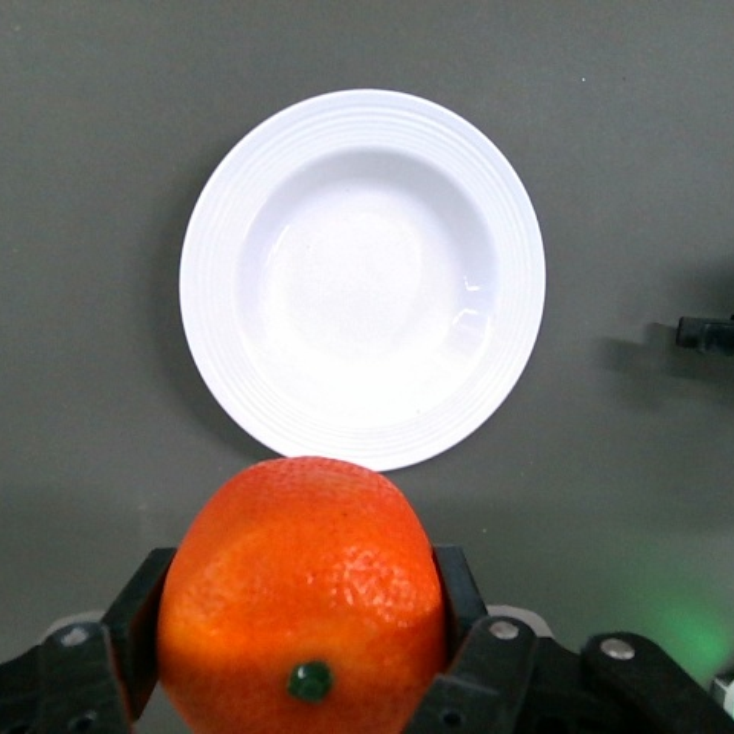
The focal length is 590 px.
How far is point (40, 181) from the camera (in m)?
0.320
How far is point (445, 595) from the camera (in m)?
0.130
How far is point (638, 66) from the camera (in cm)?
39.5
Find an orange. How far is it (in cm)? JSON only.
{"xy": [302, 597], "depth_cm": 11.4}
